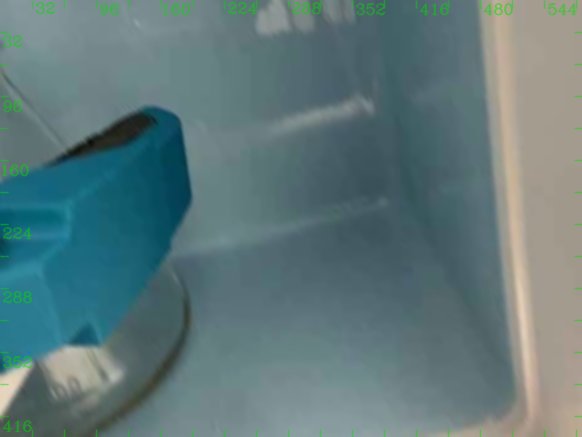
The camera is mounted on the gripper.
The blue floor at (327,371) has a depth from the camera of 6.4 in.
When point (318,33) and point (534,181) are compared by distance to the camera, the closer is point (534,181).
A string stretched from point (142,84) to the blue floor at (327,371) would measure 5.3 in.
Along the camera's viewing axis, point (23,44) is 8.4 in out.
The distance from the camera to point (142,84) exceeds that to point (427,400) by 3.0 in.
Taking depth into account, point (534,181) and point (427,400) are 2.7 in apart.
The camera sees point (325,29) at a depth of 8.5 in.
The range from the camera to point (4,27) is 8.3 in.
